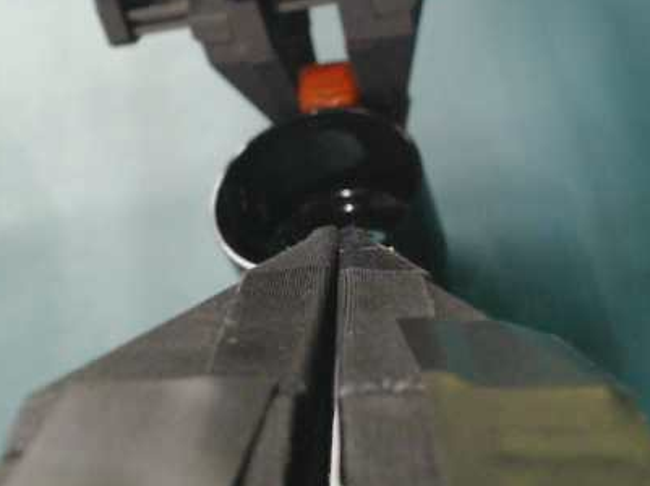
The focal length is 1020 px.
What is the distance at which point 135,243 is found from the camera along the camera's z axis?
1.427ft

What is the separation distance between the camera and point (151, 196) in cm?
44.7

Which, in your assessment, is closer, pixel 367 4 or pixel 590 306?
pixel 367 4

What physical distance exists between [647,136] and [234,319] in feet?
1.17

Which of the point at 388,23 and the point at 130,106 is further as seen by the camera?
the point at 130,106

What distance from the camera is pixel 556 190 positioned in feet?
1.33

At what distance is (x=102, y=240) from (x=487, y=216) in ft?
0.54

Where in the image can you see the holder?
[323, 193]

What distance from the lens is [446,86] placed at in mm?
448

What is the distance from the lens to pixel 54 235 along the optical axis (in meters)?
0.45

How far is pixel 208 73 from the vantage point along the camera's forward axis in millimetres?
482

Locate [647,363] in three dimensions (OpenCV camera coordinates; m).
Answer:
(0.115, 0.043, 0.356)

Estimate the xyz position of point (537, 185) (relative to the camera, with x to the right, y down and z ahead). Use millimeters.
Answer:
(86, -23, 409)

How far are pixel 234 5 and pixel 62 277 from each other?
0.17 m

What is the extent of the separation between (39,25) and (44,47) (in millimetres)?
18

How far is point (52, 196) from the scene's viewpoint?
18.07 inches

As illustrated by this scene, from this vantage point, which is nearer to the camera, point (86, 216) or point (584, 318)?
point (584, 318)

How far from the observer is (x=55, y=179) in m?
0.47
